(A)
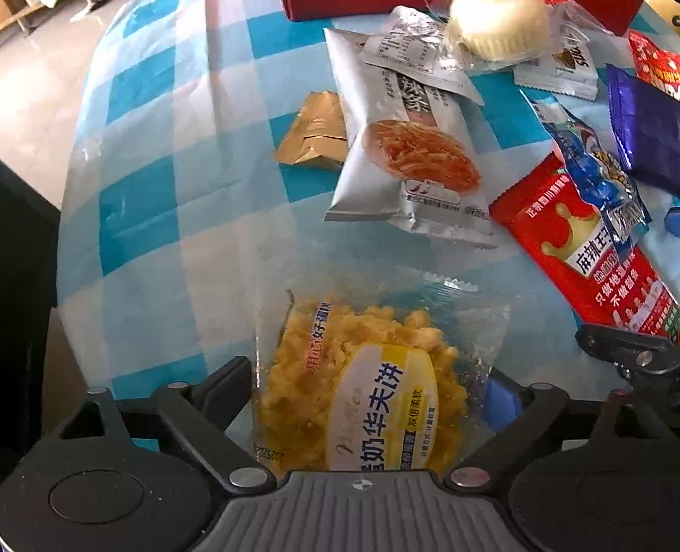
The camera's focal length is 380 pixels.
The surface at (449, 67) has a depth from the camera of 16.6 cm.
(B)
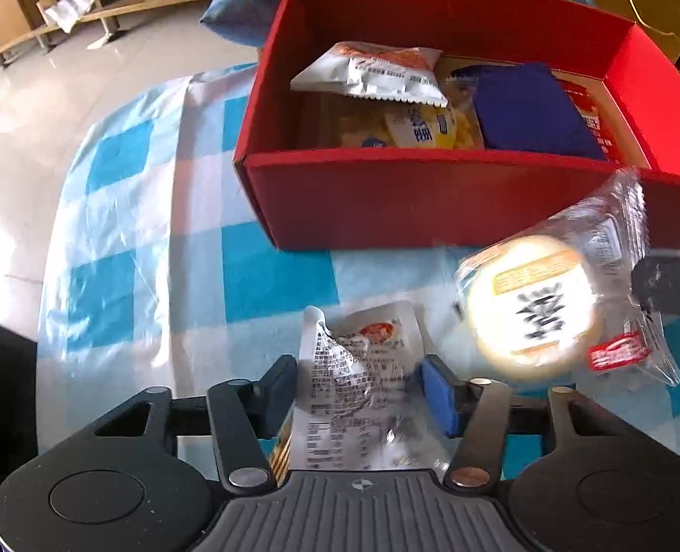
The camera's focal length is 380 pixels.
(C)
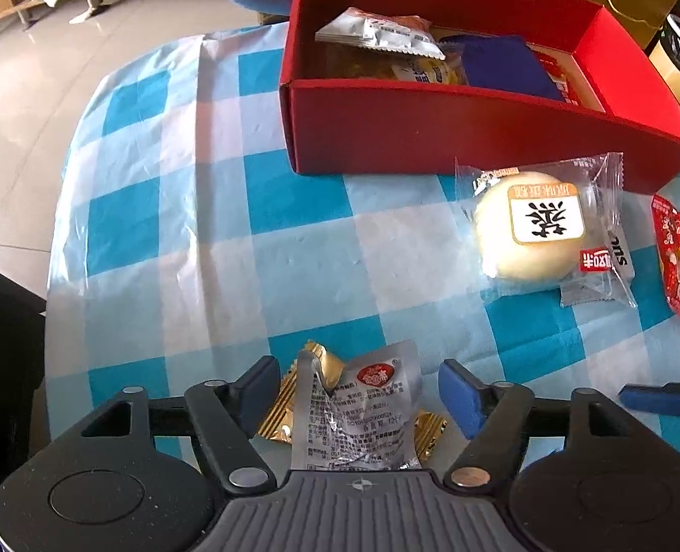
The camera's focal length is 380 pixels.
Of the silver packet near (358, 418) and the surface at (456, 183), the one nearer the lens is the silver packet near (358, 418).
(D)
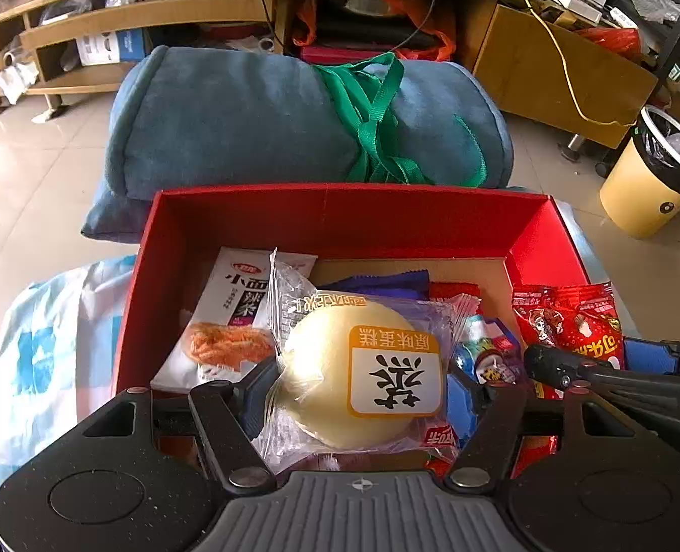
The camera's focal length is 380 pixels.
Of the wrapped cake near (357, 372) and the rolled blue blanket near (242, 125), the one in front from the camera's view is the wrapped cake.
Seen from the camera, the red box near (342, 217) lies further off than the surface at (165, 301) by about 3.4 cm.
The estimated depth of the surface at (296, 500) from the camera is 5.4 cm.
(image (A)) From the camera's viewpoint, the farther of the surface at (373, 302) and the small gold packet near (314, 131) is the small gold packet near (314, 131).
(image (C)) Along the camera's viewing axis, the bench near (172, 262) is 18.9 cm out.
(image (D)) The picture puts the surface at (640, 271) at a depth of 68.6 cm.
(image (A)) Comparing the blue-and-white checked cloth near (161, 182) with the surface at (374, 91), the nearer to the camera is the surface at (374, 91).
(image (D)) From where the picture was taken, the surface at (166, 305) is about 21.7 cm away.
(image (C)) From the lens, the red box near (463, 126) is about 17.1 cm away.
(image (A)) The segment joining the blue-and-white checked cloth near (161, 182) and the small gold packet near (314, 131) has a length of 8.5 cm.
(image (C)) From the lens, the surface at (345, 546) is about 4.4 cm away.
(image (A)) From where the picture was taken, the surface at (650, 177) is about 15.6 cm away.
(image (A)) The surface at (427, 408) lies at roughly 11.3 cm from the camera.
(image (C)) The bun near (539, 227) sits 15.1 cm from the camera.
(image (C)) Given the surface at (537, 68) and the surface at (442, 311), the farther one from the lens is the surface at (537, 68).
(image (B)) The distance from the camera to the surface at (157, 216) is 19.9 cm.
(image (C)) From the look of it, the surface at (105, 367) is 17.1 cm from the camera.
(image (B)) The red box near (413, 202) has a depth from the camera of 14.6 cm.
